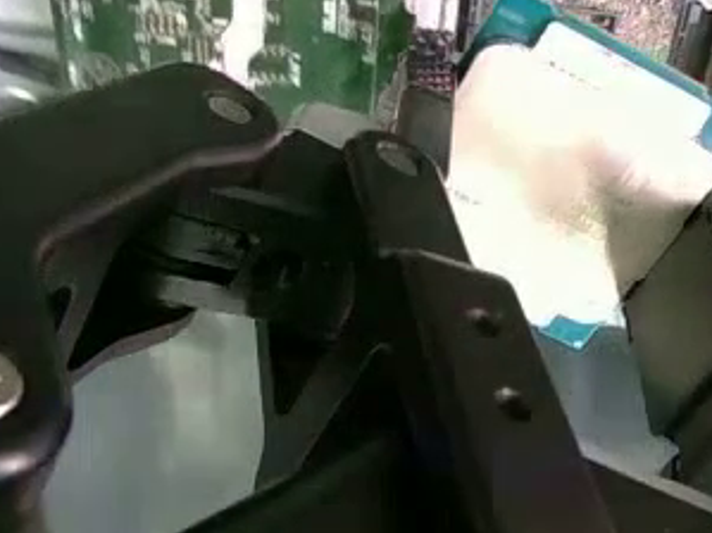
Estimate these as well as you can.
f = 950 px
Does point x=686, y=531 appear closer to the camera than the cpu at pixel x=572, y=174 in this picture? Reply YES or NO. YES
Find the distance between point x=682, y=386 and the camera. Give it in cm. The camera is 12.9 cm from point x=682, y=386.
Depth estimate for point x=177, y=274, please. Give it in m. 0.106 m or so.
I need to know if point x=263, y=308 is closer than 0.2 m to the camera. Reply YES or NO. YES
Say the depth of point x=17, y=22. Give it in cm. About 29.0 cm.
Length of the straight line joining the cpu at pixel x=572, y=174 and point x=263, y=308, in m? 0.055 m or so.
